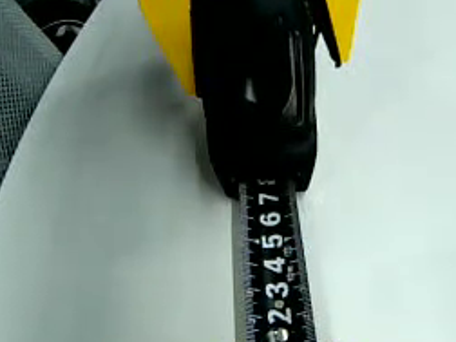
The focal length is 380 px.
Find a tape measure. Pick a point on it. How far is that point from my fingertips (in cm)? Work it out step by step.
Where the fingertips would meet: at (297, 335), depth: about 12.5 cm
Tape measure: at (279, 317), depth: about 12.3 cm
Forward = object depth - fingertip depth = 12.3 - 12.5 = -0.2 cm
Right of the fingertips: about -0.6 cm
Down from the fingertips: about -0.9 cm
Distance = sqrt(forward^2 + right^2 + down^2) = sqrt((-0.2)^2 + (-0.6)^2 + (-0.9)^2) = 1.1 cm
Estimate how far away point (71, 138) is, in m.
0.202
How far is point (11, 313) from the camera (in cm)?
13.2
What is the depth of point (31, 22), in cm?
25.4
